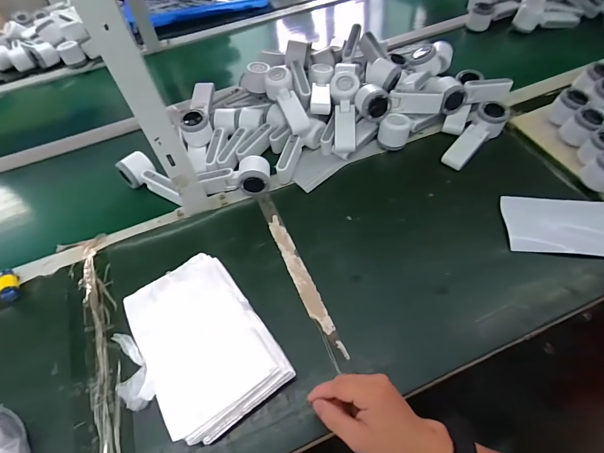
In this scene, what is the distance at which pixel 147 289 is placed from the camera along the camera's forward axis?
1.708 ft

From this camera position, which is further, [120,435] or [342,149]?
[342,149]

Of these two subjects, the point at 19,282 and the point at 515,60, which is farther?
the point at 515,60

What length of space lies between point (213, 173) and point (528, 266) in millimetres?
539

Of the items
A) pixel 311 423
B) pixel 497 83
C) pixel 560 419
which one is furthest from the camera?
pixel 560 419

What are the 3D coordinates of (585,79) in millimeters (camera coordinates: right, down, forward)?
(568, -294, 707)

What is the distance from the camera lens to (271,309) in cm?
53.6

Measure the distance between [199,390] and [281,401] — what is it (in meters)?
0.106

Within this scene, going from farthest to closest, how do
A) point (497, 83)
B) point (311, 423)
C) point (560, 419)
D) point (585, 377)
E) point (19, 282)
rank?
point (560, 419), point (585, 377), point (497, 83), point (19, 282), point (311, 423)

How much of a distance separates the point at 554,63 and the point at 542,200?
0.673m

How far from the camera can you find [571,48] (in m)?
1.019

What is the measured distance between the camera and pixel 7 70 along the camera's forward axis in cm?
100.3

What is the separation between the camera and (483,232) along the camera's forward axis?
1.911 ft

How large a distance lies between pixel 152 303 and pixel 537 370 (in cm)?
129.1

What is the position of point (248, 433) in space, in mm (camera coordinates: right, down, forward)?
(-67, 261, 445)

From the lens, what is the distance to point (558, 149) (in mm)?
692

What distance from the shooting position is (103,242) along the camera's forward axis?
2.056 ft

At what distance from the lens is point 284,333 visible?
1.667 ft

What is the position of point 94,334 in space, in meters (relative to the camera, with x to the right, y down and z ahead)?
(-0.313, 0.163, 0.531)

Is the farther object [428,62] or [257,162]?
[428,62]

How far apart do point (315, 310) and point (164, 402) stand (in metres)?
0.230

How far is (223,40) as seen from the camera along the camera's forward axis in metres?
1.291

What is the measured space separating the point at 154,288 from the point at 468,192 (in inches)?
21.46
